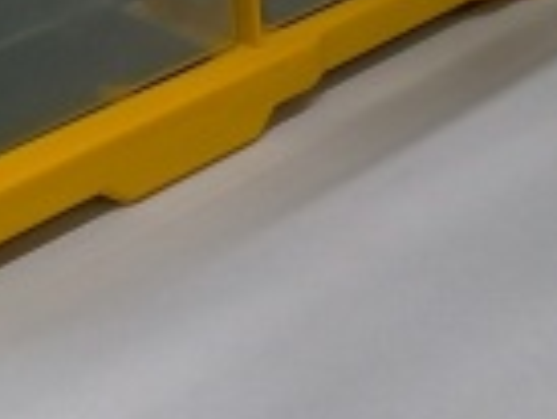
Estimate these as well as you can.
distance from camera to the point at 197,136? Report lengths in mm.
262 mm
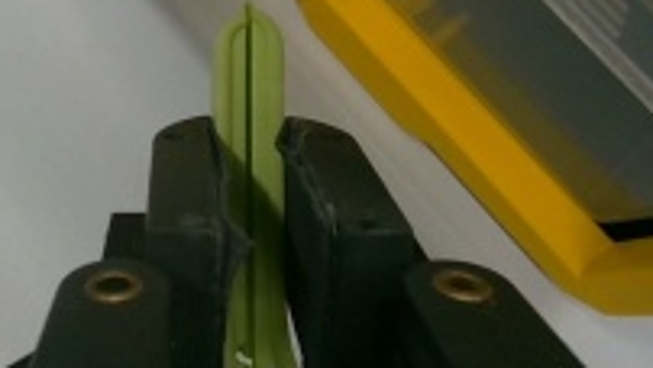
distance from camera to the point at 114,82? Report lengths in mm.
223 mm
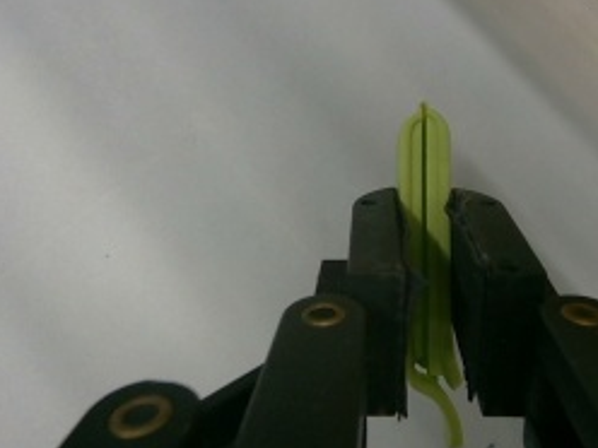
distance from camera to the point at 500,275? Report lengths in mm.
67 mm
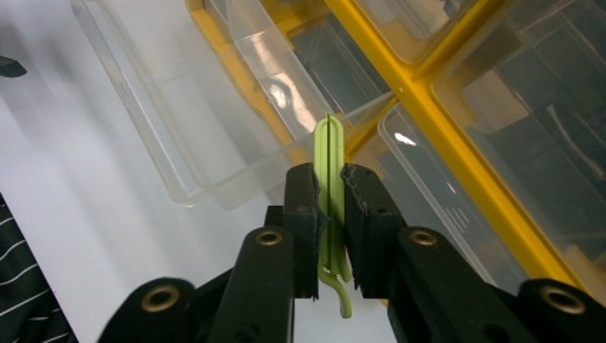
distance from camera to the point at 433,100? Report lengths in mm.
131 mm
